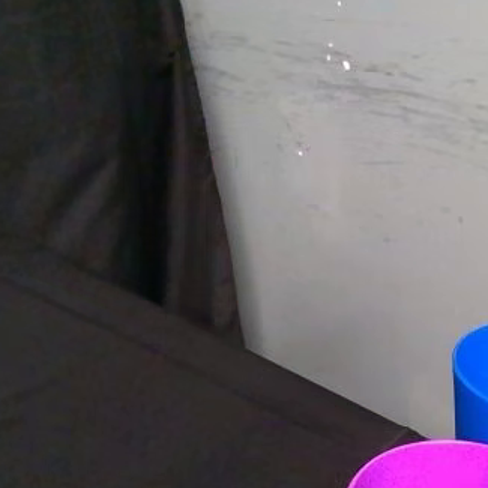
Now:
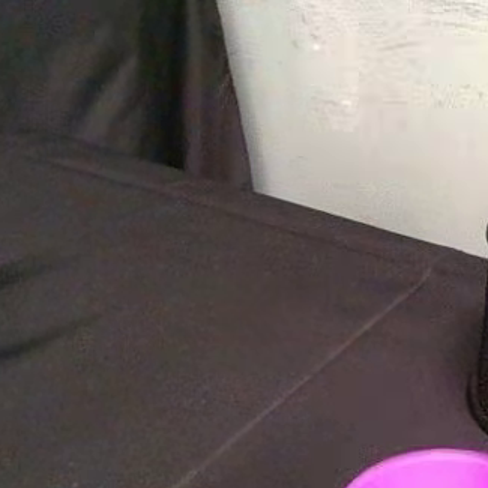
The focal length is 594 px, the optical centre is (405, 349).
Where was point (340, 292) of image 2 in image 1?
[280, 485]
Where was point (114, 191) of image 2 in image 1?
[71, 326]
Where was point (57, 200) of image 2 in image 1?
[10, 337]
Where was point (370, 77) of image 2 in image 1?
[352, 188]
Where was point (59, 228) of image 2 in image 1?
[3, 379]
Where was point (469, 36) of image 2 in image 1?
[449, 163]
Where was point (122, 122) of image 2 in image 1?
[101, 222]
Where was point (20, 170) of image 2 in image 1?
out of view
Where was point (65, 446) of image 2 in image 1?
out of view
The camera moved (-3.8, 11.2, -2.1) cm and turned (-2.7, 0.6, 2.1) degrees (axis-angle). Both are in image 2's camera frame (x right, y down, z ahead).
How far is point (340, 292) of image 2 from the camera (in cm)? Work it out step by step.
Match in image 1: (280, 485)
Lens distortion: small
With the camera's turn undone = (280, 485) rotated by (2.7, -0.6, -2.1) degrees = (279, 461)
Parallax in y = 461 - 292 = 169 px
Pixels from centre = 461 - 349 = 112 px
Depth = (focal length * move down - pixels from centre * move ahead) / parallax = (594 * 11.2 - 112 * (-2.1)) / 169 = (6652.8 - (-235.2)) / 169 = 6888 / 169 = 40.8 cm
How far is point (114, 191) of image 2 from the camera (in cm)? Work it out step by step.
Match in image 1: (71, 326)
Lens distortion: small
With the camera's turn undone = (71, 326) rotated by (2.7, -0.6, -2.1) degrees = (61, 310)
Parallax in y = 310 - 191 = 119 px
Pixels from centre = 310 - 349 = -39 px
Depth = (focal length * move down - pixels from centre * move ahead) / parallax = (594 * 11.2 - (-39) * (-2.1)) / 119 = (6652.8 - 81.9) / 119 = 6570.9 / 119 = 55.2 cm
